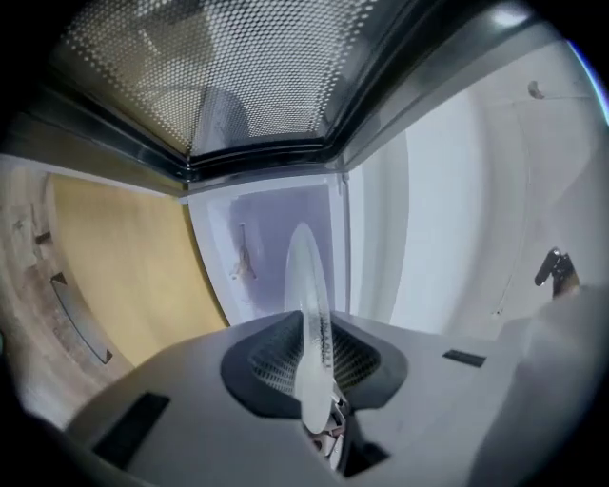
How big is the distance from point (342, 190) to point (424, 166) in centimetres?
72.6

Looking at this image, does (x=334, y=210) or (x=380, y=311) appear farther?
(x=380, y=311)

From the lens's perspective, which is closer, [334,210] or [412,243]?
[334,210]

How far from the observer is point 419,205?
0.608m

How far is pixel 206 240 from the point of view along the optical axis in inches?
7.60

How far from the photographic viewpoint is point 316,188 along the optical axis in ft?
0.672

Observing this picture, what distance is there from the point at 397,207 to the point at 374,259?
0.330 metres

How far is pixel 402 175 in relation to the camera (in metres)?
0.593

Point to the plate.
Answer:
[308, 303]

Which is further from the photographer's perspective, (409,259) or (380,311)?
(380,311)

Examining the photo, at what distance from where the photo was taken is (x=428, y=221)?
654 mm

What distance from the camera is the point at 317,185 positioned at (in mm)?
202

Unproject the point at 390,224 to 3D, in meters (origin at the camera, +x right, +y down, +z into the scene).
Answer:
(0.478, -0.103, 0.745)

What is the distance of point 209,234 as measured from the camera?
0.195m

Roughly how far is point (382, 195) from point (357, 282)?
1.770 feet

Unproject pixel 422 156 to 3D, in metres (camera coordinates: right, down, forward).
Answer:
(0.578, -0.430, 0.540)

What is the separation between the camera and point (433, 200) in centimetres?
62.5

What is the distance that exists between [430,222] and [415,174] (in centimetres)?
29.4
